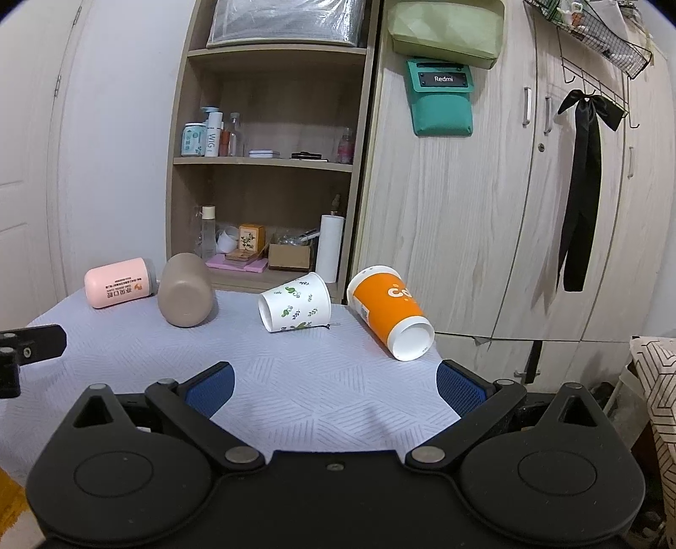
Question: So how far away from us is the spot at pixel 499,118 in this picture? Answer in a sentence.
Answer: The z-distance from the camera to the spot at pixel 499,118 is 21.9 inches.

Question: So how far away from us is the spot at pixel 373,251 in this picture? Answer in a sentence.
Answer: The z-distance from the camera to the spot at pixel 373,251 is 26.8 inches.

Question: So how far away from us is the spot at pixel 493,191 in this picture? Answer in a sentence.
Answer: The z-distance from the camera to the spot at pixel 493,191 is 24.3 inches.

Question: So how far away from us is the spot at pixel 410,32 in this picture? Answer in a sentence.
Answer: The z-distance from the camera to the spot at pixel 410,32 is 16.9 inches.

